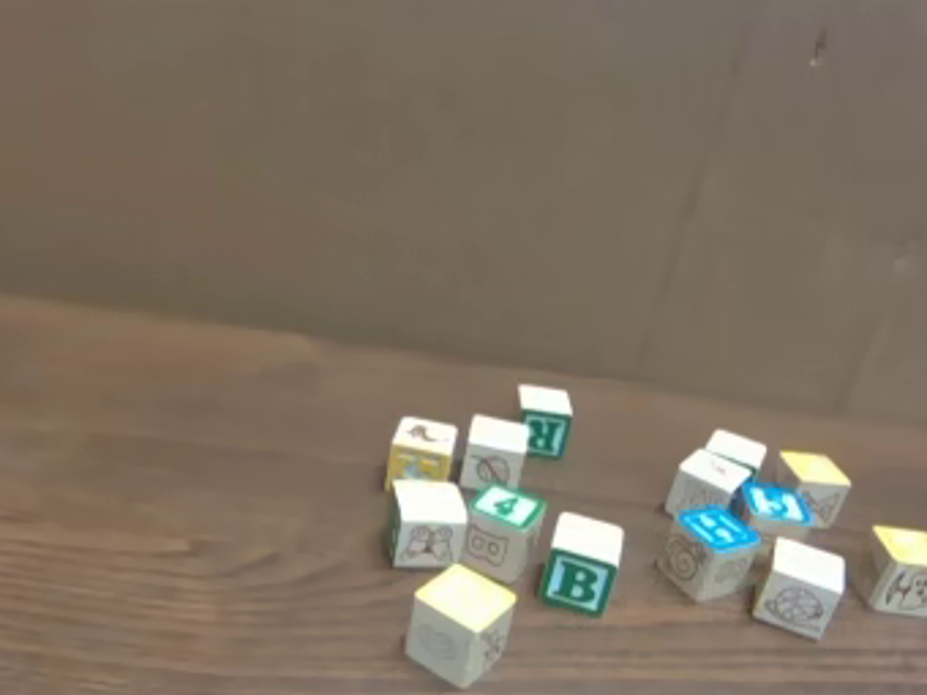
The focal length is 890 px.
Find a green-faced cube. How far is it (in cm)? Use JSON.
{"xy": [582, 570], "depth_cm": 38.4}
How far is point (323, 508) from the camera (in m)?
0.439
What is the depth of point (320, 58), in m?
0.546
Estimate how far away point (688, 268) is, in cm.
59.2
